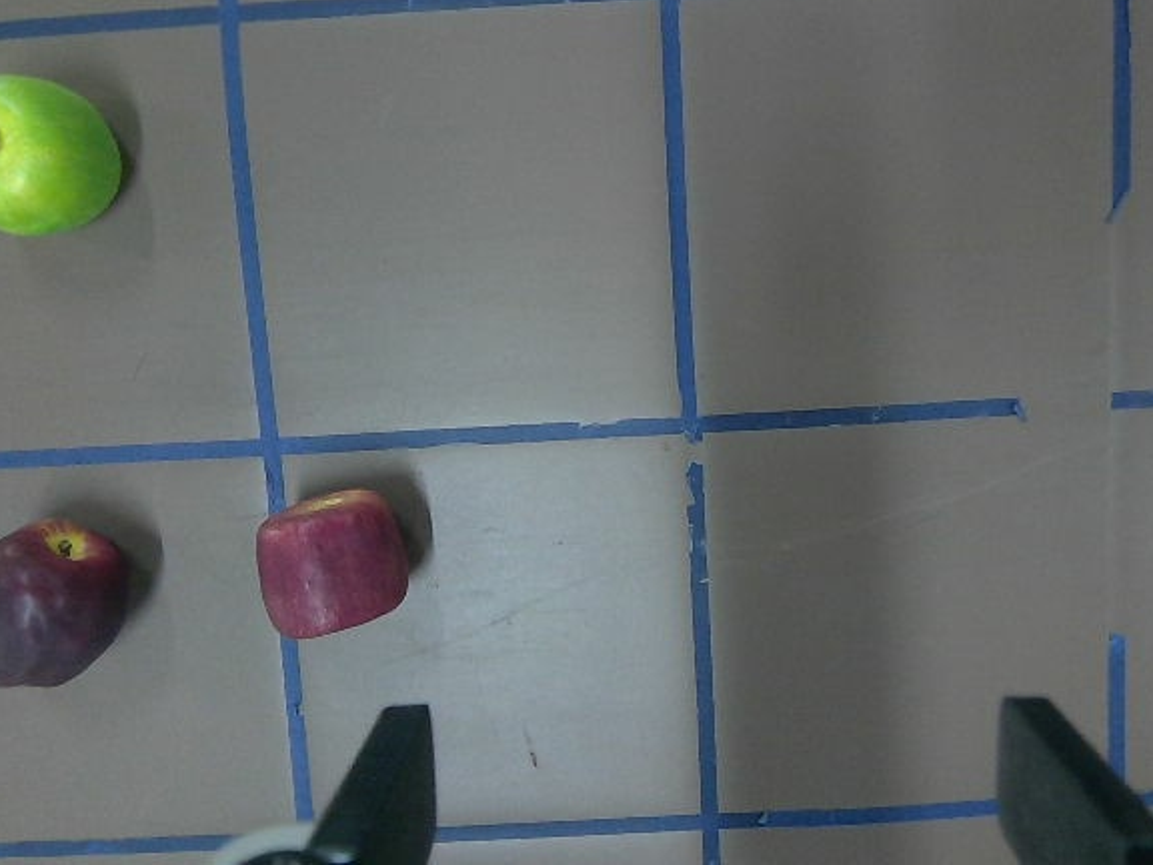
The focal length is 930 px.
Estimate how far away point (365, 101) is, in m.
0.505
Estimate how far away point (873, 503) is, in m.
0.527
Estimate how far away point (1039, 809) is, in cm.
12.9
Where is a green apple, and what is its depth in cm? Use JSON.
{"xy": [53, 153], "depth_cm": 45.8}
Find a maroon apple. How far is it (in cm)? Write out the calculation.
Location: (57, 597)
Edge pixels: (69, 519), (69, 679)
Size in pixels = 679 - 519 = 160 px
Actual size ≈ 8.5 cm
Depth = focal length · actual size / size in pixels = 930 · 8.5 / 160 = 49.4 cm
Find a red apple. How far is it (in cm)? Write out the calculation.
Location: (335, 561)
Edge pixels: (313, 497), (351, 628)
Size in pixels = √((351 - 313)² + (628 - 497)²) = 136 px
Actual size ≈ 7.1 cm
Depth = focal length · actual size / size in pixels = 930 · 7.1 / 136 = 48.6 cm
